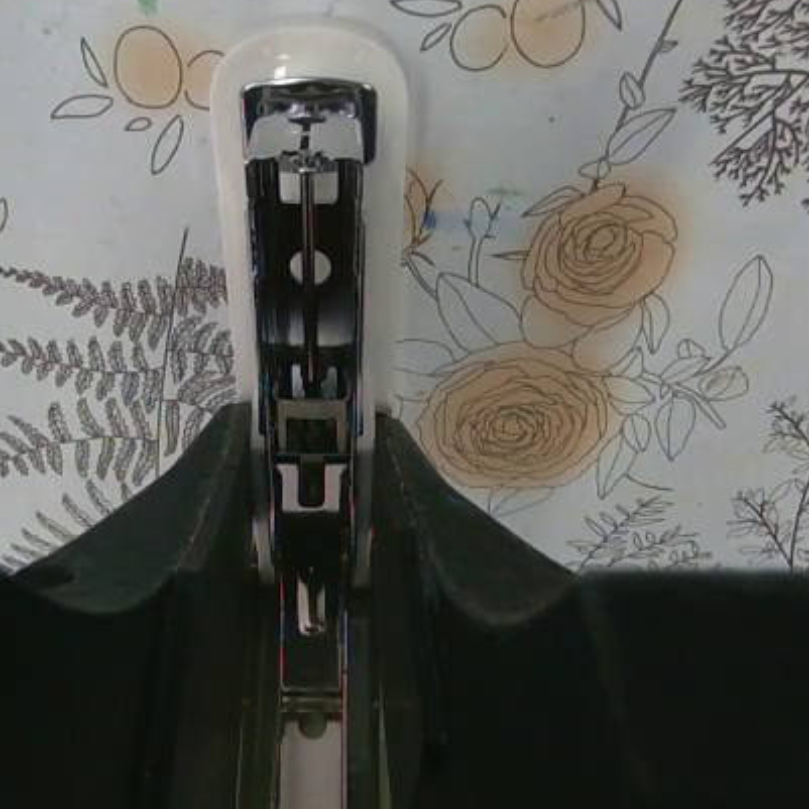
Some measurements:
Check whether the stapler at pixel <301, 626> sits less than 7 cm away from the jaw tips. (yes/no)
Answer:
Yes.
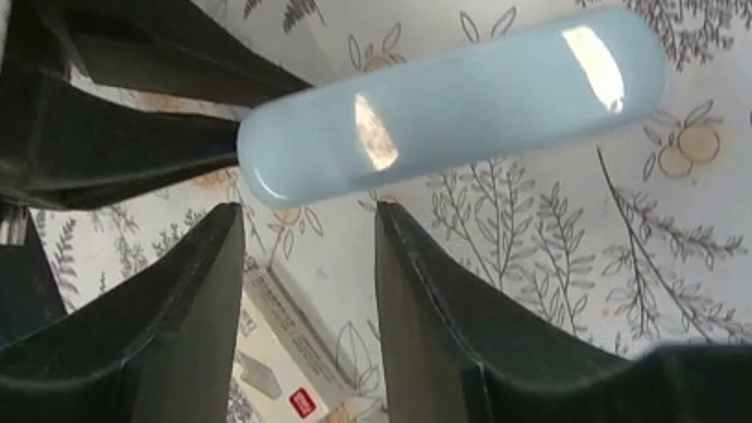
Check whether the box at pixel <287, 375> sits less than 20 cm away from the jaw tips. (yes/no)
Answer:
Yes.
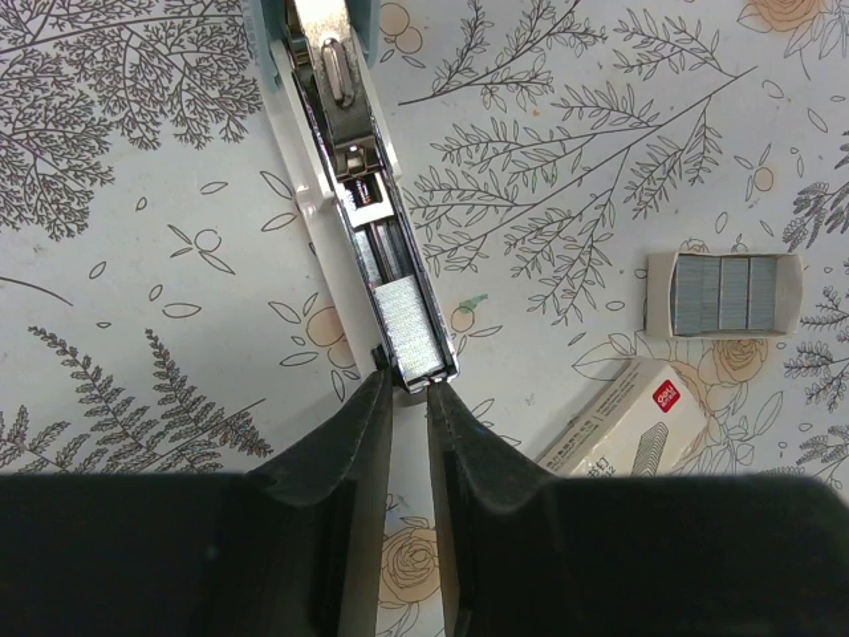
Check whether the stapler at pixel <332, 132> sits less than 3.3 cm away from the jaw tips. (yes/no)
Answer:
No.
